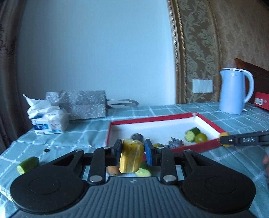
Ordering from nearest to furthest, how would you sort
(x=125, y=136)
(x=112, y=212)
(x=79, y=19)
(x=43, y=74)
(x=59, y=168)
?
(x=112, y=212) < (x=59, y=168) < (x=125, y=136) < (x=79, y=19) < (x=43, y=74)

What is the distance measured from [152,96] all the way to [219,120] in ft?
1.537

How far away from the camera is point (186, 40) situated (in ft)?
2.162

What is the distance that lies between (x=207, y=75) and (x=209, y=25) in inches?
16.03

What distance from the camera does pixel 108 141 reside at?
31.6 cm

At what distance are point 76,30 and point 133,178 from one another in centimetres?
93.3

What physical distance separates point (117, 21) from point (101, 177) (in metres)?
0.879

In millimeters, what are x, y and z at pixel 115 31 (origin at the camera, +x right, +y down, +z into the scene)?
(-117, -518, 691)

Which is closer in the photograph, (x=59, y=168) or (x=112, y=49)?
(x=59, y=168)

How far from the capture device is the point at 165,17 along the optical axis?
64.9cm

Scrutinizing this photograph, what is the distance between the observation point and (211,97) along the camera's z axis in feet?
2.534

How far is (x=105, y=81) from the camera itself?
781 mm

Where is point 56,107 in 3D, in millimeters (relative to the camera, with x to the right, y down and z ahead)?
(-280, -16, 403)

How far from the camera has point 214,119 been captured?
0.443 meters

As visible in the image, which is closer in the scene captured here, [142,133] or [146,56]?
[142,133]

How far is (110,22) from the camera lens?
66.7 centimetres

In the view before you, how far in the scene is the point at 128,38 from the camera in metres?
0.707

